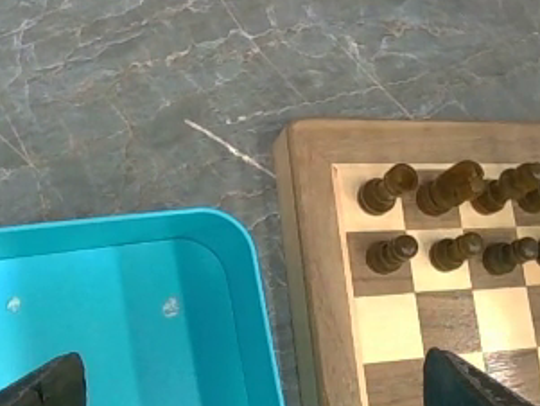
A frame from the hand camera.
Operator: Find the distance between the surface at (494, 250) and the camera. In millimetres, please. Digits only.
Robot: 333
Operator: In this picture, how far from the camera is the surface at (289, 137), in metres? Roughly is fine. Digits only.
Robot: 0.33
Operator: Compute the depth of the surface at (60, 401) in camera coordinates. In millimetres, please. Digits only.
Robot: 128
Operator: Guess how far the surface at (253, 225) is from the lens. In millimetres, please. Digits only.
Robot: 336
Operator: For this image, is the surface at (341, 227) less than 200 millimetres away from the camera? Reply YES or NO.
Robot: NO
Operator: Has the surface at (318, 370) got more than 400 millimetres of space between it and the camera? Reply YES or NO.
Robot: NO
